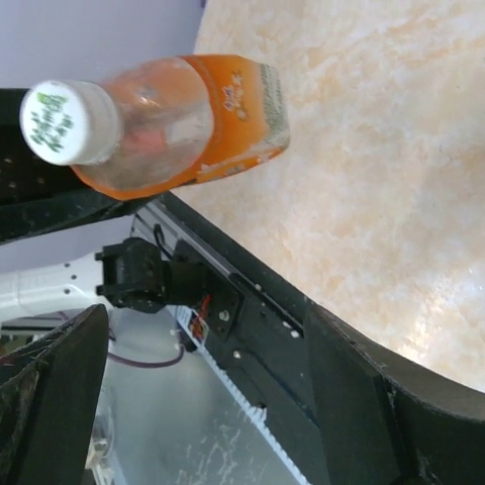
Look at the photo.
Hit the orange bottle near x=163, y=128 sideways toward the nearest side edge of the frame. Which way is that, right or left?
left

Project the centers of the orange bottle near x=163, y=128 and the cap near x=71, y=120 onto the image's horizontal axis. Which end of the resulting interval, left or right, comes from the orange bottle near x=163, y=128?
right

